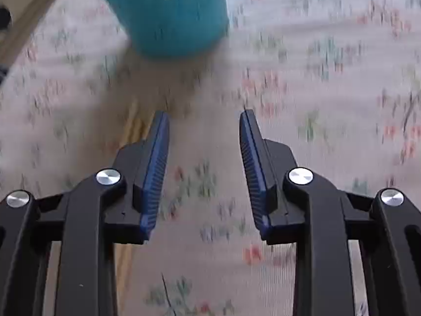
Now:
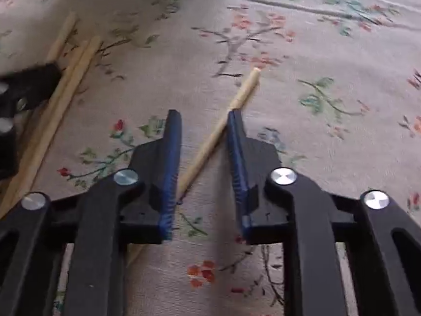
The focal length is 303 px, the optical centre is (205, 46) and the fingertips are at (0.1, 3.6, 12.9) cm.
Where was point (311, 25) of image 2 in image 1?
[299, 74]
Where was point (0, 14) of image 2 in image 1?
[58, 106]
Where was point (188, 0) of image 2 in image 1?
[207, 74]
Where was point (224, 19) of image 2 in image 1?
[236, 83]
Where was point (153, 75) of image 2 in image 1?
[193, 137]
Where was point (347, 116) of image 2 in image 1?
[332, 136]
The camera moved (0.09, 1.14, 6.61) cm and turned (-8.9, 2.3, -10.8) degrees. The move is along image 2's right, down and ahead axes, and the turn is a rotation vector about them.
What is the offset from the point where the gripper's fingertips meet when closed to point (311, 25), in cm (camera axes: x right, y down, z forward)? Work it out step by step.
Match in image 1: (299, 74)
Lens distortion: small
Without the rotation = (299, 74) rotated by (8.9, -2.3, 10.8) degrees = (283, 43)
Shift in x = 283 - 311 = -28 px
Pixels from centre = 283 - 205 = 78 px
Depth = (focal length * move right - pixels from centre * move ahead) / shift = (303 * 0.09 - 78 * 6.61) / (-28) = (27.27 - 515.58) / (-28) = -488.31 / (-28) = 17.4 cm
Right of the camera: about 6.4 cm
Down from the camera: about -1.3 cm
Offset = (right, down, depth) - fingertips = (6.4, -1.3, 17.4) - (0.1, 3.6, 12.9) = (6.3, -4.9, 4.5) cm
Between the fingers? no
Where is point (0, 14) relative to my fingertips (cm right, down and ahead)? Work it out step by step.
Match in image 1: (58, 106)
Lens distortion: too large to triangulate
Depth: about 19.1 cm
Right of the camera: about -15.6 cm
Down from the camera: about -2.5 cm
Offset = (right, down, depth) - fingertips = (-15.6, -2.5, 19.1) - (0.1, 3.6, 12.9) = (-15.7, -6.1, 6.2) cm
Between the fingers? no
